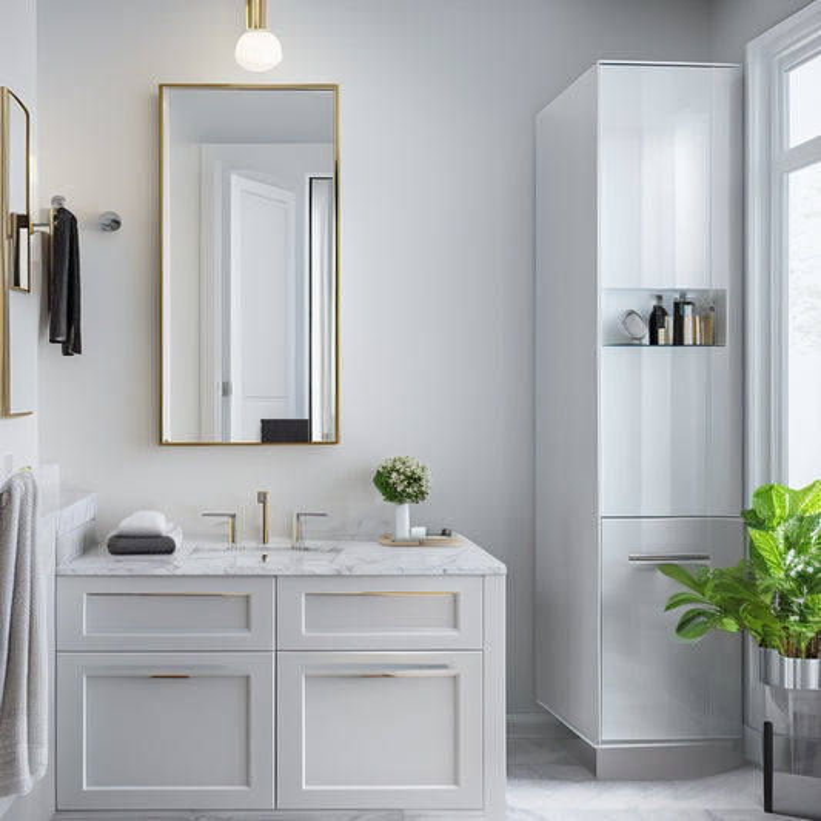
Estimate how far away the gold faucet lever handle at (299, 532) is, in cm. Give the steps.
Opposite edges: (301, 511), (301, 549)
Actual size ≈ 13.4 cm
Size in the image = 549 - 511 = 38 px
Focal length ≈ 980 px
Distance = focal length × actual size / size in the image = 980 × 13.4 / 38 = 345.6 cm
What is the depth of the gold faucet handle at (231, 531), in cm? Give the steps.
Opposite edges: (201, 514), (236, 514)
Actual size ≈ 12.1 cm
Size in the image = 236 - 201 = 35 px
Distance = focal length × actual size / size in the image = 980 × 12.1 / 35 = 338.8 cm
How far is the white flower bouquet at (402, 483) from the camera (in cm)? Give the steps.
Opposite edges: (373, 480), (430, 480)
Actual size ≈ 19.6 cm
Size in the image = 430 - 373 = 57 px
Distance = focal length × actual size / size in the image = 980 × 19.6 / 57 = 337.0 cm
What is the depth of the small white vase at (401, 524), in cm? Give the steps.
Opposite edges: (403, 503), (401, 541)
Actual size ≈ 13.1 cm
Size in the image = √((403 - 401)² + (541 - 503)²) = 38 px
Distance = focal length × actual size / size in the image = 980 × 13.1 / 38 = 337.8 cm
